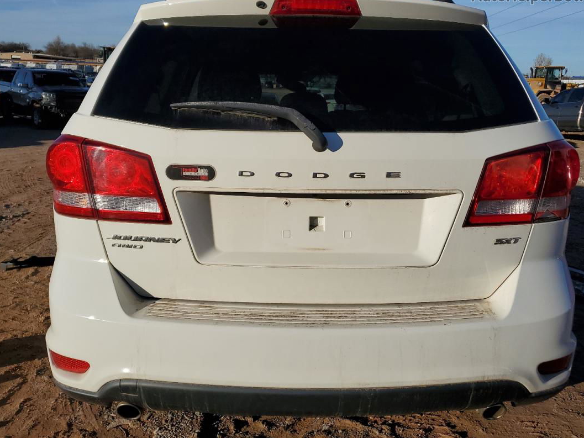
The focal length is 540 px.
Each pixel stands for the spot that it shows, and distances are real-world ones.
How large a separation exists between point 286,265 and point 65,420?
1488mm

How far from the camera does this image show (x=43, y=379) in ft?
9.86

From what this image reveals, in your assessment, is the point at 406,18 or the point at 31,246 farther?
the point at 31,246

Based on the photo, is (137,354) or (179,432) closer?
(137,354)

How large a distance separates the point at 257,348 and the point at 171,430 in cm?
100

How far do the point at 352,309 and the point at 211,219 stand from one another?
62 centimetres

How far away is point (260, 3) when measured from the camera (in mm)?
2138

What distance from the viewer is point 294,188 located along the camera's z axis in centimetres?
193

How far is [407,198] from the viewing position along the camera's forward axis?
198 centimetres

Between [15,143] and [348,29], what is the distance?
14383 mm

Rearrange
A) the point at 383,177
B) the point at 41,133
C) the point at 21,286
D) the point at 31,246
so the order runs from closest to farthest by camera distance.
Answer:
the point at 383,177 → the point at 21,286 → the point at 31,246 → the point at 41,133

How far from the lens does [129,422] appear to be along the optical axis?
8.72 feet

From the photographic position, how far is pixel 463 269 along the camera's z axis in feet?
6.60

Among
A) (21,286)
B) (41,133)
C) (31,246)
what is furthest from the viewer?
(41,133)

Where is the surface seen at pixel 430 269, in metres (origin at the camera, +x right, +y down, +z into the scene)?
(0.51, 0.19, 2.01)

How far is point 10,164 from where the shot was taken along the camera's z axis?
10.7 meters

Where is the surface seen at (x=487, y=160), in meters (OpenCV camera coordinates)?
(0.70, -0.21, 1.95)

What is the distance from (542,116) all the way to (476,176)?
450 mm

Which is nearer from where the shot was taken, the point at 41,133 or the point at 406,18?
the point at 406,18

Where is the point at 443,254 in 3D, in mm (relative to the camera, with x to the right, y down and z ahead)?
(561, 132, 2001)

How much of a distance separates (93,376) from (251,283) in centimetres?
67

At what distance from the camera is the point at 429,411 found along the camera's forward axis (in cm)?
198

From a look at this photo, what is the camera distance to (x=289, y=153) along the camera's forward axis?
6.27 ft
